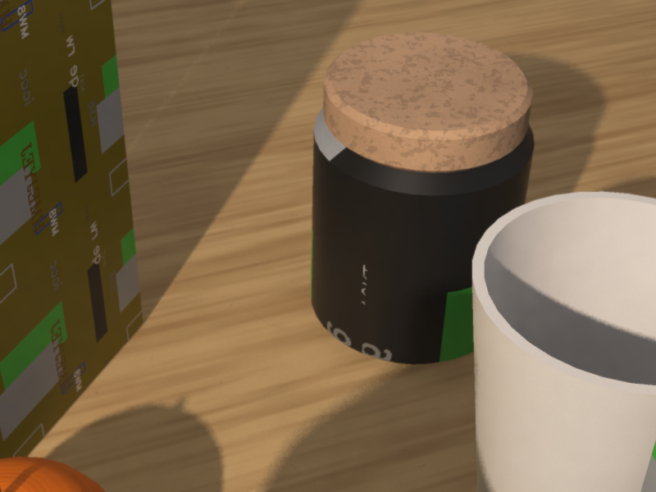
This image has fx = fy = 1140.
camera-to-point (410, 40) minus camera-to-point (599, 277)? Answer: 6 centimetres
Find the depth of point (81, 212). Answer: 35 centimetres
Camera distance of the jar at (412, 189)? Answer: 35 centimetres
depth from camera for point (581, 253) Answer: 32 centimetres
Point (140, 187) is less than 24 centimetres from camera, true? Answer: No
Point (388, 7) or point (503, 179), which one's closer? Answer: Point (503, 179)
Checking: how far is the jar at (412, 189) from point (388, 7)? Answer: 29 centimetres
